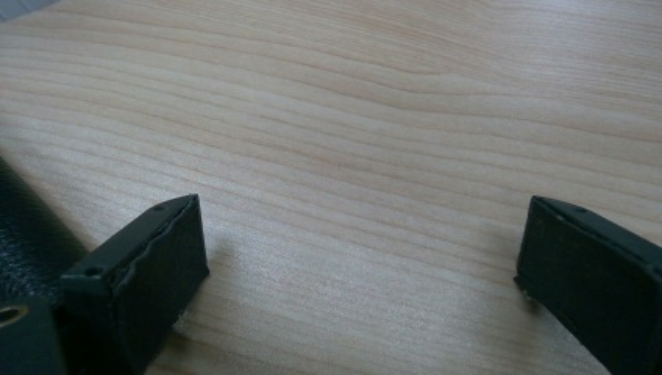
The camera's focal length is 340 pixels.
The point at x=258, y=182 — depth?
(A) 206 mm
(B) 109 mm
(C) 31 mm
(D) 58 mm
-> (B)
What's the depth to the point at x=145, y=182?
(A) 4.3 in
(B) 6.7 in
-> (A)
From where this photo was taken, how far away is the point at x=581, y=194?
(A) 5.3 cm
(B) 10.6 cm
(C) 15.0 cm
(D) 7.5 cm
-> (B)
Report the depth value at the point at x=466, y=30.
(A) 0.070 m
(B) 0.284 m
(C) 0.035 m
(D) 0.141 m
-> (D)
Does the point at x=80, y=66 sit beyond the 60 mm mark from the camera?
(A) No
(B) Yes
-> (B)
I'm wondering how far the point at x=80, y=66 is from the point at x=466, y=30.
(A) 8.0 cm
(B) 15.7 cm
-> (B)
